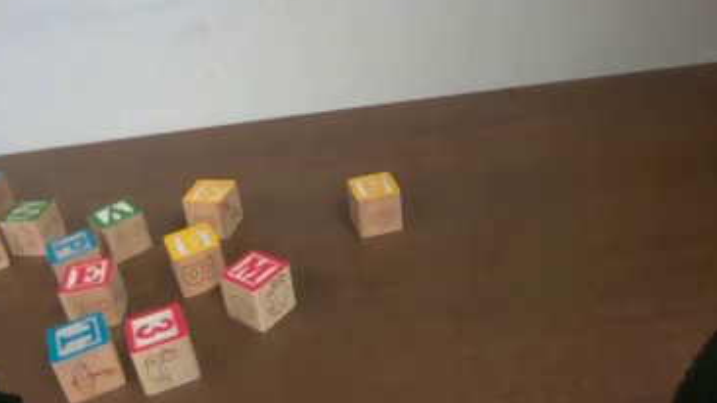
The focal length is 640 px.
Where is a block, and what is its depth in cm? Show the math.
Pixel: (83, 357)
Edge pixels: (71, 321), (96, 393)
Size in pixels = sqrt((96 - 71)^2 + (393 - 321)^2) = 76 px
True size ≈ 4.0 cm
Depth = focal length * true size / size in pixels = 640 * 4.0 / 76 = 33.7 cm
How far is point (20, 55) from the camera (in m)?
0.590
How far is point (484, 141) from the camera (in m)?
0.530
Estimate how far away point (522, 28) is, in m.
0.595
